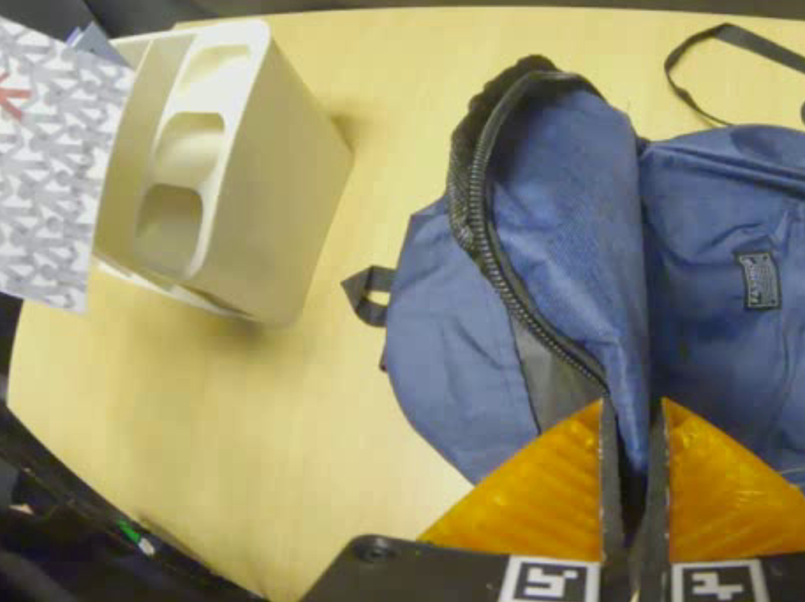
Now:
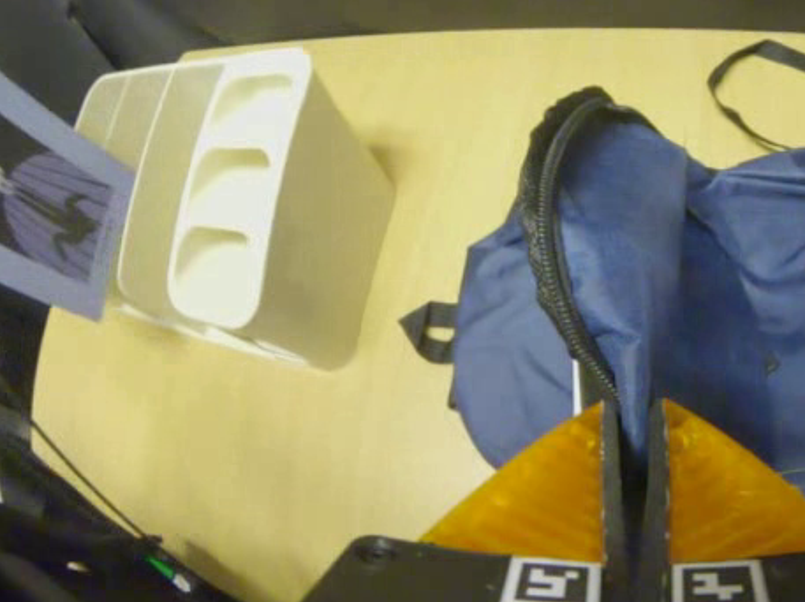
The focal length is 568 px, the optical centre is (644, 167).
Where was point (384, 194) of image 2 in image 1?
[343, 161]
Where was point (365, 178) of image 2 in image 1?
[324, 145]
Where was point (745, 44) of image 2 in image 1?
[706, 27]
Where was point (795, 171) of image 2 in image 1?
[731, 150]
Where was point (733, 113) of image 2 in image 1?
[685, 93]
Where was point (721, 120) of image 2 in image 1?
[671, 98]
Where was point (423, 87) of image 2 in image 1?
[389, 61]
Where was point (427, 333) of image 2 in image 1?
[367, 296]
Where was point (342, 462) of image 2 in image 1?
[282, 416]
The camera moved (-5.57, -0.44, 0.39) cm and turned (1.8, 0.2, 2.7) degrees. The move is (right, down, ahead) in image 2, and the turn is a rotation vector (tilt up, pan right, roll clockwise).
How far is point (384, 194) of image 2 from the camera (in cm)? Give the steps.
In image 1: (343, 161)
Lens distortion: too large to triangulate
Depth ~ 50.5 cm
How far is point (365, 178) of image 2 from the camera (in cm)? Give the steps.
In image 1: (324, 145)
Lens distortion: too large to triangulate
Depth ~ 46.9 cm
